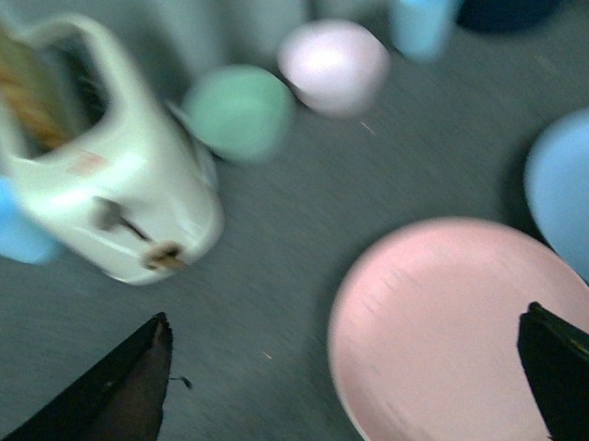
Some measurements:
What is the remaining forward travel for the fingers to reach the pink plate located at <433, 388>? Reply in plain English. The forward distance from the fingertips along the tool axis to the pink plate located at <433, 388> is 17.2 cm.
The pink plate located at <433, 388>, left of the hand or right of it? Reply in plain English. In this image, the pink plate located at <433, 388> sits on the gripper's right.
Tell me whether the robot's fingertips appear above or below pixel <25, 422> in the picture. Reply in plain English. The robot's fingertips appear above pixel <25, 422> in the picture.
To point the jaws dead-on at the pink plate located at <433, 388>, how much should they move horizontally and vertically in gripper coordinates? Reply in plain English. To center the pink plate located at <433, 388> on the tool axis, the gripper moves 10.3 cm to the right and 22.7 cm down.
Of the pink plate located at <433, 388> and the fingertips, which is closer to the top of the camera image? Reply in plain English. The fingertips are nearer the top of the camera image than the pink plate located at <433, 388>.
